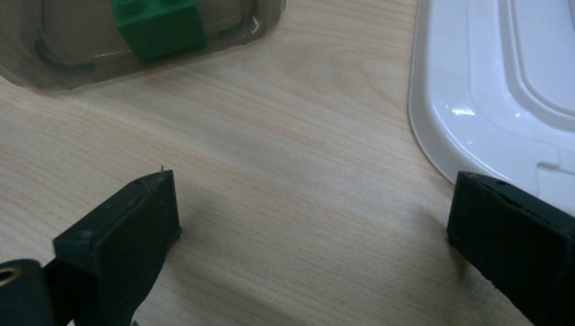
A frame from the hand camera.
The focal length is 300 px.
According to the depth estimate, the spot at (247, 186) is 105mm from the camera.
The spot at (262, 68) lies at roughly 131mm from the camera.
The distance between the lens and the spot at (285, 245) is 95mm.
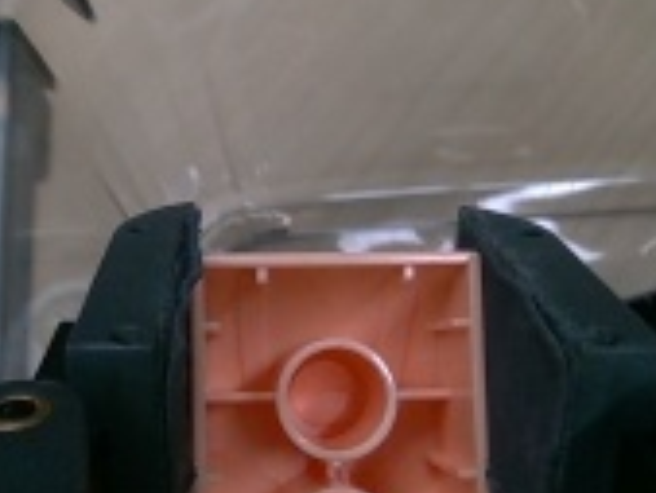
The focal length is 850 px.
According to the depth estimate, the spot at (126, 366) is 74mm from the camera.
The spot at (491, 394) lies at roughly 92mm from the camera.
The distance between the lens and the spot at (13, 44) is 149mm.
